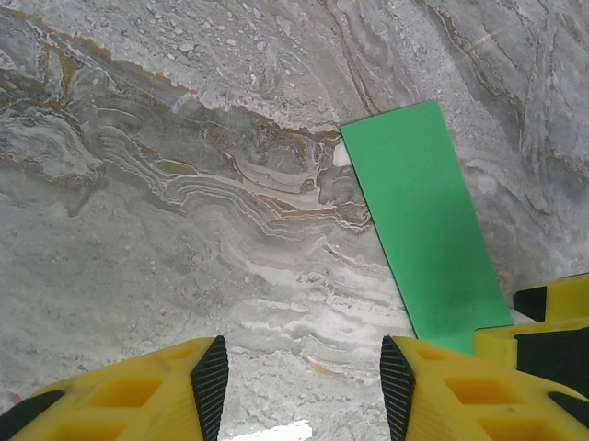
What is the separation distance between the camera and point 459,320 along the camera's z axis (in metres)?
0.233

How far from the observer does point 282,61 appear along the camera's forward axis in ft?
0.610

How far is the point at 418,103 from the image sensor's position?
238mm

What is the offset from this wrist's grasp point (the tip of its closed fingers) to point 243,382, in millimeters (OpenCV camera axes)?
(-26, 35, 64)

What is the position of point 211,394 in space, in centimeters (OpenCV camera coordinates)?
(-2.0, 3.9, 8.1)

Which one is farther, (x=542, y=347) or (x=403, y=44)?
(x=403, y=44)

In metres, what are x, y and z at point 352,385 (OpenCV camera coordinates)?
(0.027, 0.085, 0.186)

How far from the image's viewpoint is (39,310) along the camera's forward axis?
0.122 metres

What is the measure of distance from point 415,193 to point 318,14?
0.392 feet

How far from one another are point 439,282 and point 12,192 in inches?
8.66

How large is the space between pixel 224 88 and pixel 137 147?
1.95 inches

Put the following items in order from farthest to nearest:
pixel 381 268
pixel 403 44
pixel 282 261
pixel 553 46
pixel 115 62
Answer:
1. pixel 553 46
2. pixel 403 44
3. pixel 381 268
4. pixel 282 261
5. pixel 115 62

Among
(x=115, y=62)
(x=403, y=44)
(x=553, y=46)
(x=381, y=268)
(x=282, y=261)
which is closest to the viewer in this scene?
(x=115, y=62)

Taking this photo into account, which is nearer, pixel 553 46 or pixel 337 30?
pixel 337 30

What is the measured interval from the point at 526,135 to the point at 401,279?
20.1 cm

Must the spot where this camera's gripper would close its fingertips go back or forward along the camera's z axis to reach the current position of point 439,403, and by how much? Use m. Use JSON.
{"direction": "back", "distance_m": 0.034}

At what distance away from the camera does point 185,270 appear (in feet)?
0.489

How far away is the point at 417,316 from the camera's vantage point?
213 millimetres

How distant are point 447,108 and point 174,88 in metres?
0.189

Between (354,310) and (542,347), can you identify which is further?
(354,310)

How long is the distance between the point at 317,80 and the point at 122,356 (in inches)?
6.35

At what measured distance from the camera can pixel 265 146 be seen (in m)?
0.175

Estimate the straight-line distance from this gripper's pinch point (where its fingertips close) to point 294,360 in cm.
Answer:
8.4

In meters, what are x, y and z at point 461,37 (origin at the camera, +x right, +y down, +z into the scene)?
(0.125, -0.141, 0.274)

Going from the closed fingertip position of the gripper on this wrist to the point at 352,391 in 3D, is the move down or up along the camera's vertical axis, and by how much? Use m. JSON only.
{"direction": "down", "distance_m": 0.054}

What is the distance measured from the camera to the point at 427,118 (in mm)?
241

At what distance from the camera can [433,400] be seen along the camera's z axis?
6.1cm
